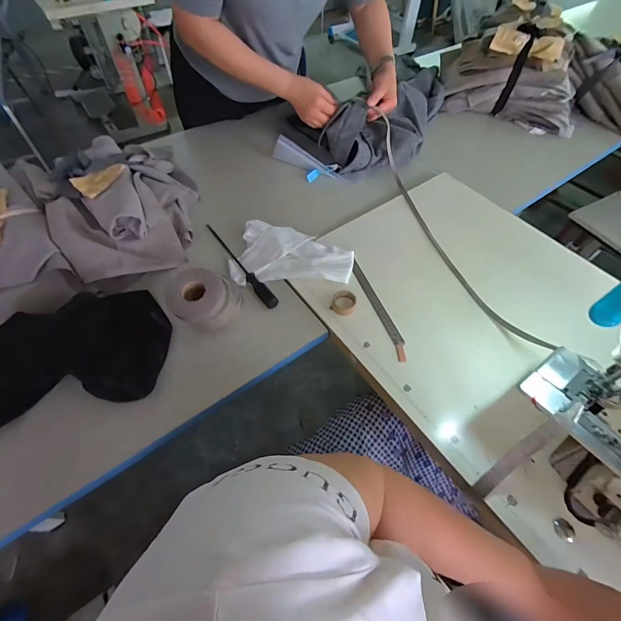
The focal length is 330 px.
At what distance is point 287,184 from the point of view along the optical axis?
88.4 cm

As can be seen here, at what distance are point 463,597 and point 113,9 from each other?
2.561 metres

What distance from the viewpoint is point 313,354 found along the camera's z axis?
4.184 feet

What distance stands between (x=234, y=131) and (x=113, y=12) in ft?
5.026

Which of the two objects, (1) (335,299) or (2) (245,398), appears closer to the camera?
(1) (335,299)

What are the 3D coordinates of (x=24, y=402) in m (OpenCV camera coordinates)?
(-0.451, 0.145, 0.521)

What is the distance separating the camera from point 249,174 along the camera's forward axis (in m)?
0.889

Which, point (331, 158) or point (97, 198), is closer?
point (97, 198)

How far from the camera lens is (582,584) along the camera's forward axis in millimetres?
375

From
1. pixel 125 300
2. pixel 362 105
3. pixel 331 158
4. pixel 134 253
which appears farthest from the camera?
pixel 331 158

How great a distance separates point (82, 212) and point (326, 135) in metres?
0.580

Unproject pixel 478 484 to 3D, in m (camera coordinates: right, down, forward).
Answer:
(0.233, 0.242, 0.457)

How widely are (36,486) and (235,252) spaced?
21.33 inches

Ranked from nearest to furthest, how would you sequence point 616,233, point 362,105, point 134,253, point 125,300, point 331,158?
1. point 125,300
2. point 134,253
3. point 362,105
4. point 331,158
5. point 616,233

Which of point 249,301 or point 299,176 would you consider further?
point 299,176

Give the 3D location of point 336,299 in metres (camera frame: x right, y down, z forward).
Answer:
(0.049, -0.022, 0.625)

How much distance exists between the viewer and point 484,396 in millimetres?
532

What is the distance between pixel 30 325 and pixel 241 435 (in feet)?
2.577

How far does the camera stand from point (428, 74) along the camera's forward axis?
1050 mm

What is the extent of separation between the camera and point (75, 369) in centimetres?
49.1

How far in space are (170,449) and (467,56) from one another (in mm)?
1465

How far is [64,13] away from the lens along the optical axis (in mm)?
1639

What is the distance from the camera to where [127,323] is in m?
0.551
